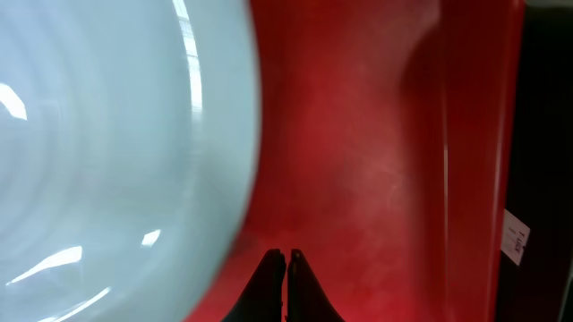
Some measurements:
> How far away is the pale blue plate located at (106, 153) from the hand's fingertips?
2.6 inches
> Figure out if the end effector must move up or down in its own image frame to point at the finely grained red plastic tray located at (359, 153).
up
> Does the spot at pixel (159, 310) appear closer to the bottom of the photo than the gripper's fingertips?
yes
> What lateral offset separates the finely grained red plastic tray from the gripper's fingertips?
1.1 inches to the right
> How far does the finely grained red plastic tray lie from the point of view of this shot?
4.2 inches
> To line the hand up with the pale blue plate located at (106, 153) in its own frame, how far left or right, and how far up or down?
2.2 inches to the left and 1.4 inches up
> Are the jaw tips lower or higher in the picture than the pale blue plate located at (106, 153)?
lower
